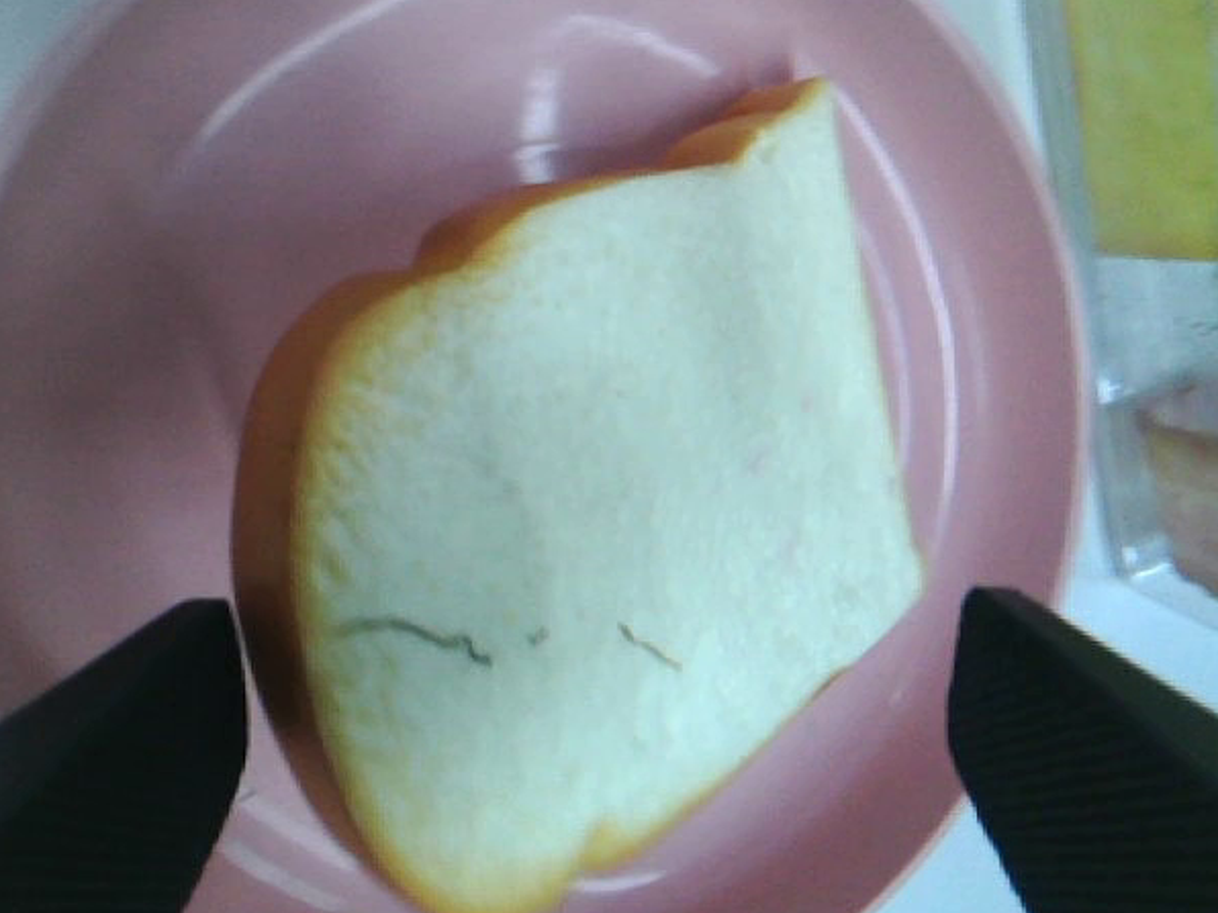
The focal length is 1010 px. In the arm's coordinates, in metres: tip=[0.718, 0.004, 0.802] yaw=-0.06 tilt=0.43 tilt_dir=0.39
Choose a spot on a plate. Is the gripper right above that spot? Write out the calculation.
Plate: pixel (248, 133)
Where the gripper would land: (453, 516)
Error right in the image: about -0.031 m
Error up in the image: about 0.064 m
Image right, in the arm's axes = (cos(yaw), sin(yaw)) = (cos(-0.06), sin(-0.06)) = (0.998, -0.060)
Image up, in the arm's axes = (-sin(yaw), cos(yaw)) = (0.060, 0.998)
Move = error right * image right + error up * image up = -0.031 * (0.998, -0.060) + 0.064 * (0.060, 0.998) = (-0.027, 0.066) m
New position = tip + move = (0.718, 0.004) + (-0.027, 0.066) = (0.691, 0.070) m
Length of the move = sqrt((-0.027)^2 + 0.066^2) = 0.071 m
Lined up (within 0.02 m)? 0.071 >= 0.02, so no
